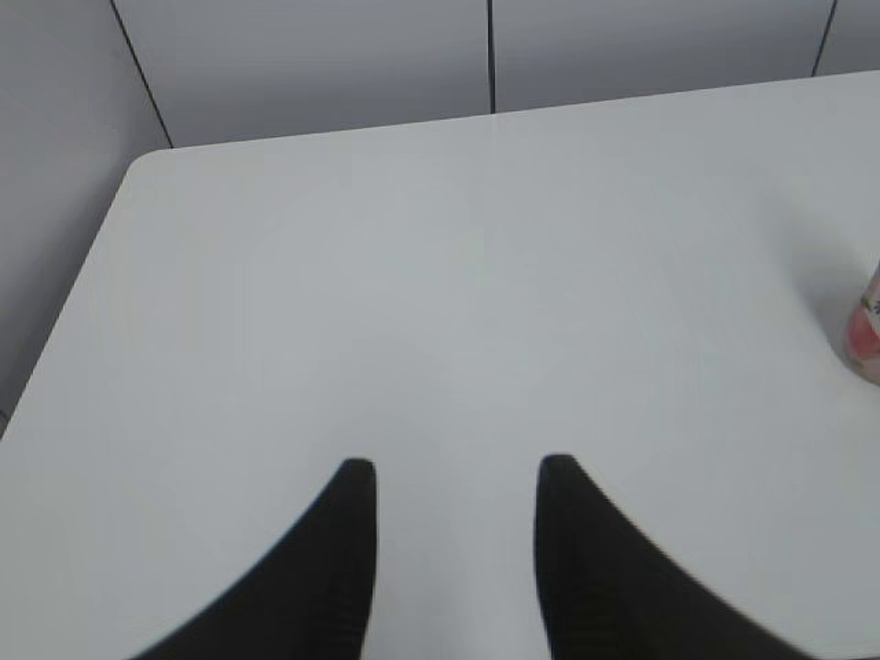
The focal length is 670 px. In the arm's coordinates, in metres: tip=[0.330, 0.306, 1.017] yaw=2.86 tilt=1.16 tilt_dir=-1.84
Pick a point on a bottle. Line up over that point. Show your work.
Bottle: at (862, 330)
Going straight down, the gripper lands: below the picture
Error right in the picture ≈ 0.262 m
Error up in the picture ≈ 0.246 m
Picture right, in the arm's axes = (cos(yaw), sin(yaw)) = (cos(2.86), sin(2.86)) = (-0.961, 0.278)
Picture up, in the arm's axes = (-sin(yaw), cos(yaw)) = (-0.278, -0.961)
Move = error right × picture right + error up × picture up = 0.262 × (-0.961, 0.278) + 0.246 × (-0.278, -0.961) = (-0.320, -0.164) m
Target = tip + move = (0.330, 0.306) + (-0.320, -0.164) = (0.010, 0.142) m
Length of the move = √((-0.320)² + (-0.164)²) = 0.360 m
Lined up to begin with (within 0.02 m)? 0.360 ≥ 0.02, so no
